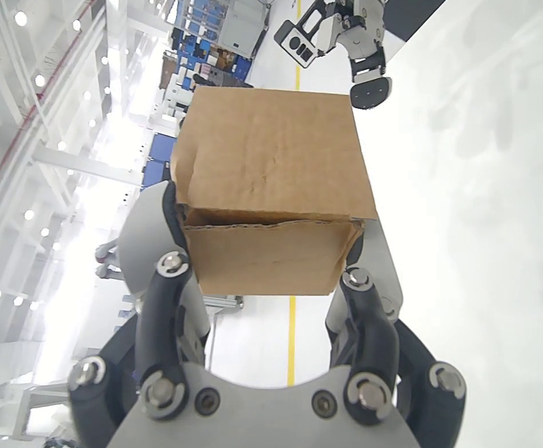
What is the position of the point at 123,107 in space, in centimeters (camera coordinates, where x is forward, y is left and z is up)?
(778.2, 438.1, 345.9)

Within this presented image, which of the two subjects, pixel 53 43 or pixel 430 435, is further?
pixel 53 43

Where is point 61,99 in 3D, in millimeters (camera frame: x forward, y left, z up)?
(6634, 5467, 3231)

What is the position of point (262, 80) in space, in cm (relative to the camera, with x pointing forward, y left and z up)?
(483.3, 15.9, 259.4)

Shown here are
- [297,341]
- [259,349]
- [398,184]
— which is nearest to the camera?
[398,184]

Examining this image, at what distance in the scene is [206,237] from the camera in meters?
0.103

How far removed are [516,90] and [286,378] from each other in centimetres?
216.7

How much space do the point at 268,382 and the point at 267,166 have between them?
8.369 feet

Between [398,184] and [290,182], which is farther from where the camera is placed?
[398,184]

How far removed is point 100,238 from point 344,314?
8984 mm

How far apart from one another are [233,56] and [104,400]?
778.8cm

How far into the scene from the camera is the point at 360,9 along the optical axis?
314 mm

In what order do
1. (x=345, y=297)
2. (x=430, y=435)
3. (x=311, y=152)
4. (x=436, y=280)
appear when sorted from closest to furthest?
(x=430, y=435)
(x=345, y=297)
(x=311, y=152)
(x=436, y=280)

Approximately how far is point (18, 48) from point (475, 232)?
8.886 meters

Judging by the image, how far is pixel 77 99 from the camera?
731.3cm

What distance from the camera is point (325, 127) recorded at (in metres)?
0.118

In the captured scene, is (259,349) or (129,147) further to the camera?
(129,147)

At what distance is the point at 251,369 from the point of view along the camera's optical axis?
263.8 cm

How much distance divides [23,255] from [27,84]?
4329mm

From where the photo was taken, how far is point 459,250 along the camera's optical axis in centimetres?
44.2

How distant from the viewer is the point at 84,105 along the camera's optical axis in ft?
24.483

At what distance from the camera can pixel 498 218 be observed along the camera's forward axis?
39.5 cm

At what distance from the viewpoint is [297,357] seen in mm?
1992
